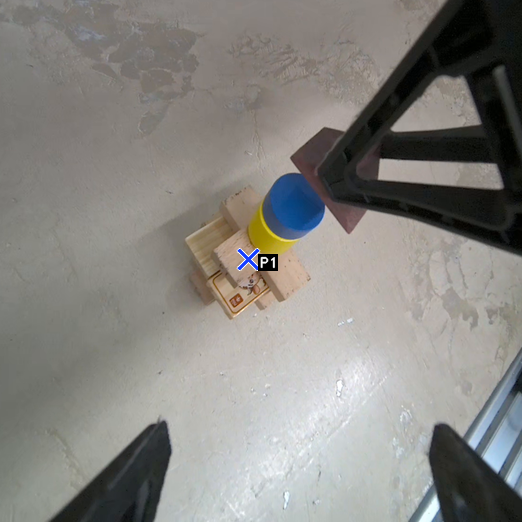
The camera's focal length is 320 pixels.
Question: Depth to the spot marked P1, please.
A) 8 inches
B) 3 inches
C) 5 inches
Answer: A)

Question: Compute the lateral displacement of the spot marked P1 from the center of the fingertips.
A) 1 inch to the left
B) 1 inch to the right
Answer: A)

